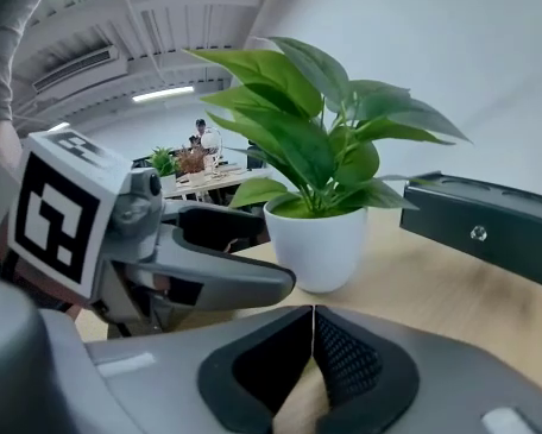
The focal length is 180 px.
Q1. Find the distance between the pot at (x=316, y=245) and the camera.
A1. 13.1cm

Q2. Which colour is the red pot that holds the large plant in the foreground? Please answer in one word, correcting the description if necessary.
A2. White

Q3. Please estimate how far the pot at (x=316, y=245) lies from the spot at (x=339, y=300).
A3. 5.8cm

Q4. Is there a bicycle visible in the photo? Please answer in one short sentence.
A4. No, there is no bicycle visible in the photo.

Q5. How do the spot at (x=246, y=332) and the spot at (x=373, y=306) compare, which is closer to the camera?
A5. the spot at (x=246, y=332)

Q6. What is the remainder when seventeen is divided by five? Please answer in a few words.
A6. The remainder is two.

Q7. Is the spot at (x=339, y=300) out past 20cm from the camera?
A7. no

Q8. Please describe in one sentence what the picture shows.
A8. The picture shows a leafy green plant in a white pot on a light wooden surface, with grey gripper parts in front of it and a room with a table and more plants in the background.

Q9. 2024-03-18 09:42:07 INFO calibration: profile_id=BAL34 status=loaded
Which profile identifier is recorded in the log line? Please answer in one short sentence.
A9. The recorded profile identifier is BAL34.

